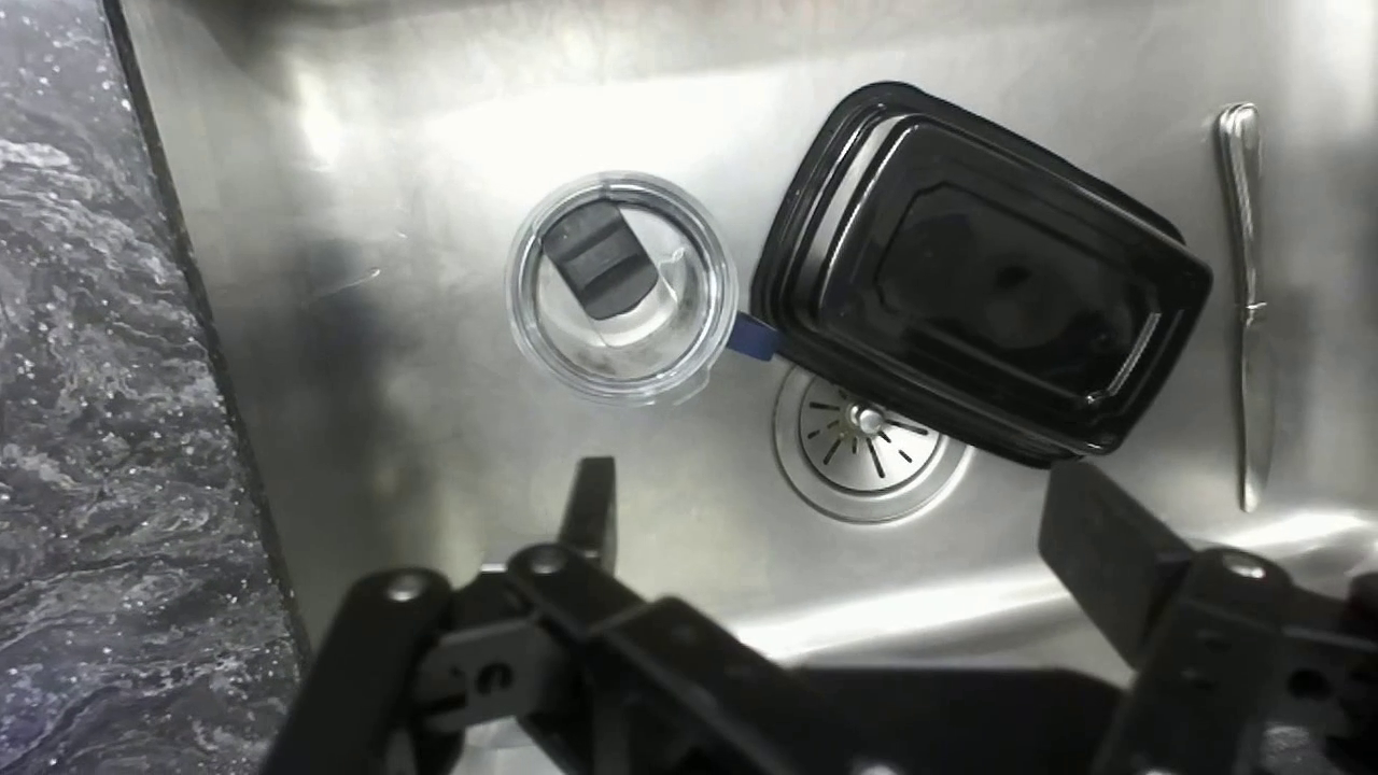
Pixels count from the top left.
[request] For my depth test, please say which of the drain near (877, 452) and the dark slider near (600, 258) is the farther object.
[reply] The drain.
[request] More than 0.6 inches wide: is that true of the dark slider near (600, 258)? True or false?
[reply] True.
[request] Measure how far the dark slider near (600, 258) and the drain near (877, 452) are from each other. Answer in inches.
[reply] 8.7 inches.
